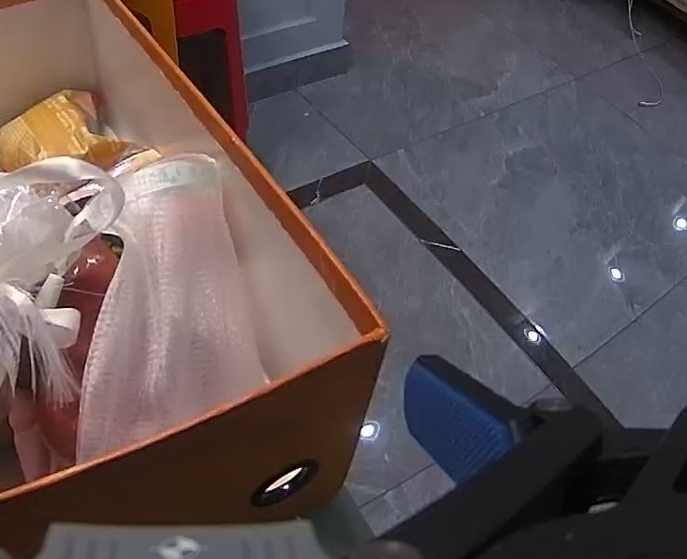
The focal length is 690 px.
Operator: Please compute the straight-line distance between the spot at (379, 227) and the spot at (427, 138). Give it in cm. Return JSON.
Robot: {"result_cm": 32.9}
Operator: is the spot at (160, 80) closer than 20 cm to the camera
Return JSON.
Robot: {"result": false}
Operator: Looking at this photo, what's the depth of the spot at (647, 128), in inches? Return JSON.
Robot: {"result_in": 69.8}
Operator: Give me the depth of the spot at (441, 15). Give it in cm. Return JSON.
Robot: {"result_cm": 205.0}
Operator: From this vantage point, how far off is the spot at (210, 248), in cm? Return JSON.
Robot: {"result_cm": 26.2}
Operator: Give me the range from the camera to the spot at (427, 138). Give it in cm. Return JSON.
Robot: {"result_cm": 164.1}
